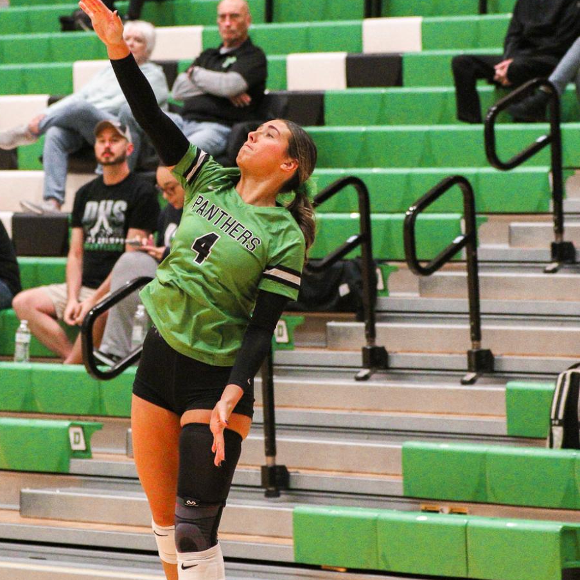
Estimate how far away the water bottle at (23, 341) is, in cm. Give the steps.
Endpoints: (24, 319), (21, 363)
True size ≈ 18.7 cm
Size in pixels = √((24 - 21)² + (363 - 319)²) = 44 px
Focal length ≈ 3640 px
Depth = focal length × true size / size in pixels = 3640 × 18.7 / 44 = 1547.0 cm
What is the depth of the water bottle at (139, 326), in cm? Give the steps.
Endpoints: (139, 301), (133, 352)
True size ≈ 20.6 cm
Size in pixels = √((139 - 133)² + (352 - 301)²) = 51 px
Depth = focal length × true size / size in pixels = 3640 × 20.6 / 51 = 1470.3 cm
